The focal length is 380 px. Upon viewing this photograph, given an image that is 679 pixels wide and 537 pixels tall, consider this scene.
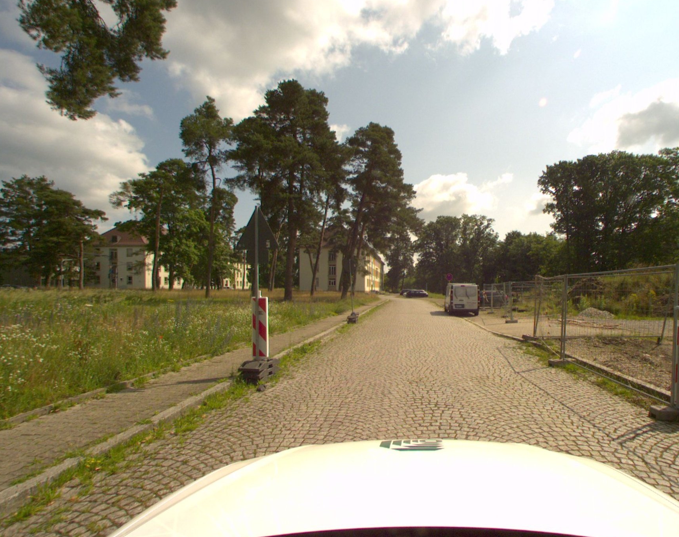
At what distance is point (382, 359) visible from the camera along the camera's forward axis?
8.22 metres

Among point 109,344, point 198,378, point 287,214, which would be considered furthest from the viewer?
point 287,214

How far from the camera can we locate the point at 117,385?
6030 mm

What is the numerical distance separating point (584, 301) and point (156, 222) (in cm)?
6041

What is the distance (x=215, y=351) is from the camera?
8.84m

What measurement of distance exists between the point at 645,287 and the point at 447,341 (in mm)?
18198

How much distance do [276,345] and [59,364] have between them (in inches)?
191

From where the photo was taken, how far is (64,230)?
5543cm

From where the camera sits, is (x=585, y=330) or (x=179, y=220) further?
(x=179, y=220)

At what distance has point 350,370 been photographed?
289 inches

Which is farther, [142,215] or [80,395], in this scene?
[142,215]

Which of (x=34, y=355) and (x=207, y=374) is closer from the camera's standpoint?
(x=34, y=355)

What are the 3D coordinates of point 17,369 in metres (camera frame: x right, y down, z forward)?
(-3.80, 1.23, 5.30)

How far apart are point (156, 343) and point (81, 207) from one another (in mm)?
59960

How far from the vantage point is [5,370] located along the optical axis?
17.1 ft

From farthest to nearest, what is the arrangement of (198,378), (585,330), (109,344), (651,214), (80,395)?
(651,214)
(585,330)
(109,344)
(198,378)
(80,395)

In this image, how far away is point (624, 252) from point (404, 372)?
6868cm

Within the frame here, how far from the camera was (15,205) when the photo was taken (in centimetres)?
7780

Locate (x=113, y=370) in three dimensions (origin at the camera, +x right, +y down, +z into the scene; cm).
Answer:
(-335, 157, 643)

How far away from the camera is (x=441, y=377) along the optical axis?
6271 millimetres

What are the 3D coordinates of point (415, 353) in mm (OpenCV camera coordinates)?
(1847, 2022, 8882)

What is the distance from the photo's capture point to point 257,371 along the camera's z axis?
681 cm

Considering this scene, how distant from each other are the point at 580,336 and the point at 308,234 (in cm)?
2318
